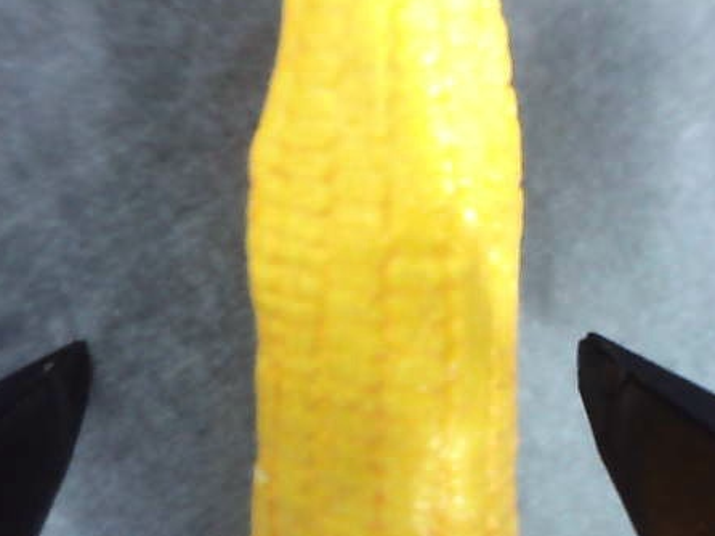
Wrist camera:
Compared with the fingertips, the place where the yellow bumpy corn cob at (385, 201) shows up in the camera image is higher.
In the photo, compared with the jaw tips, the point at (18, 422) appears lower.
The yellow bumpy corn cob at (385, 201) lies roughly 0.043 m from the fingertips.
